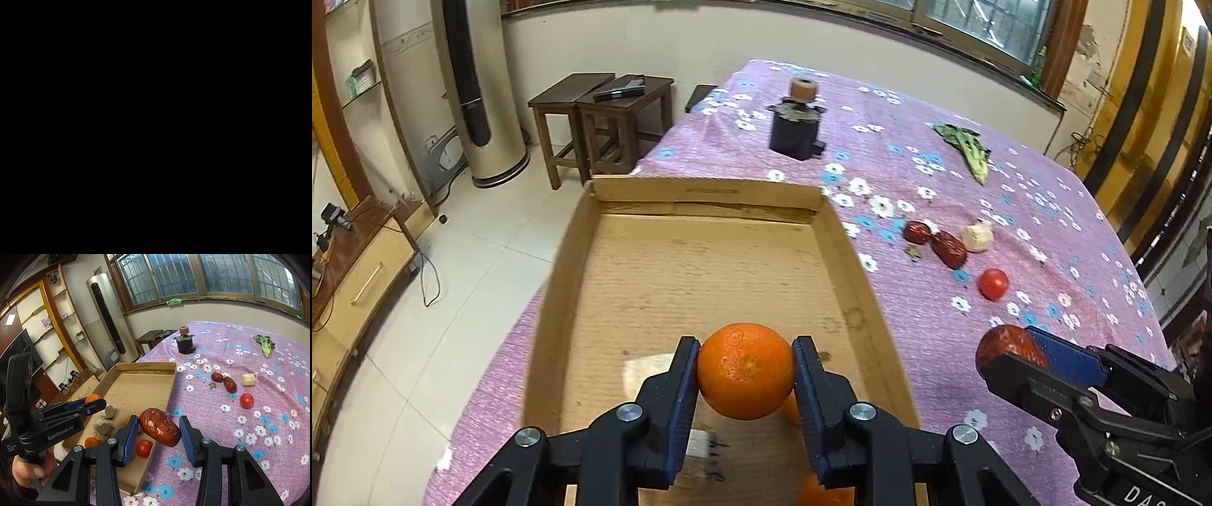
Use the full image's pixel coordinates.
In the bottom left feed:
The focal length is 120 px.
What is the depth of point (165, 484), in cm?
14.3
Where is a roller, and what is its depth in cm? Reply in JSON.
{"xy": [185, 343], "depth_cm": 37.1}
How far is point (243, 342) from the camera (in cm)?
36.9
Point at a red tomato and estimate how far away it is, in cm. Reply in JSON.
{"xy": [144, 448], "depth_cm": 17.6}
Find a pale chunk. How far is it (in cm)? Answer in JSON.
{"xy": [248, 379], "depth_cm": 21.6}
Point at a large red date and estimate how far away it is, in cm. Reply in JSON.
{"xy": [160, 427], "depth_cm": 10.5}
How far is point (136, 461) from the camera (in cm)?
18.1
